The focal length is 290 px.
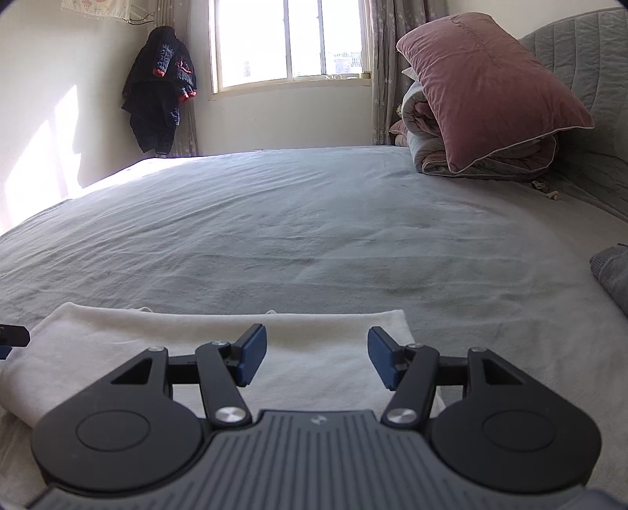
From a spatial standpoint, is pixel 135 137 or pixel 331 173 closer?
pixel 331 173

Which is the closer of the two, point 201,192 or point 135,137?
point 201,192

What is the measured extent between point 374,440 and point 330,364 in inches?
4.44

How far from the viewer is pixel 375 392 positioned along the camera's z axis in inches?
5.72

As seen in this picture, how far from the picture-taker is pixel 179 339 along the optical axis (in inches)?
7.24

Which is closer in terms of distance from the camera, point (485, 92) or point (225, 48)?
point (485, 92)

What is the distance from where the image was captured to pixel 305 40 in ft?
6.588

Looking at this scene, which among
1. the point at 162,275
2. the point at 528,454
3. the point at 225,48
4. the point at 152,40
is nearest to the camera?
the point at 528,454

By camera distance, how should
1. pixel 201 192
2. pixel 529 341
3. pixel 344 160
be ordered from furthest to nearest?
pixel 344 160, pixel 201 192, pixel 529 341

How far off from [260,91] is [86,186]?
1.603 m

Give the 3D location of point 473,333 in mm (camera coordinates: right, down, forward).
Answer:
(135, 63, 222)

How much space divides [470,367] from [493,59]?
77.4 centimetres

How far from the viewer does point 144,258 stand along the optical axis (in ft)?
1.262

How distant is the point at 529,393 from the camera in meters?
0.053

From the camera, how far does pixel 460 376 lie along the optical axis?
77 mm

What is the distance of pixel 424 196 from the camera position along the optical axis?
55.6 cm

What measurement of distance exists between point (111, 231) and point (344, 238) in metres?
0.477

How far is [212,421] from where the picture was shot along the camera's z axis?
0.176 feet

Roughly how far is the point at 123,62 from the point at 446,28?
252.0cm

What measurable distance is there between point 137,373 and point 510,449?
3.83 inches

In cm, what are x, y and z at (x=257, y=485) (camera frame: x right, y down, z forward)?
(-1.0, 3.8, 3.7)

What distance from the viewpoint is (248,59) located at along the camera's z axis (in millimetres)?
2102

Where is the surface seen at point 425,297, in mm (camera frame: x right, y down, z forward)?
(108, 37, 274)
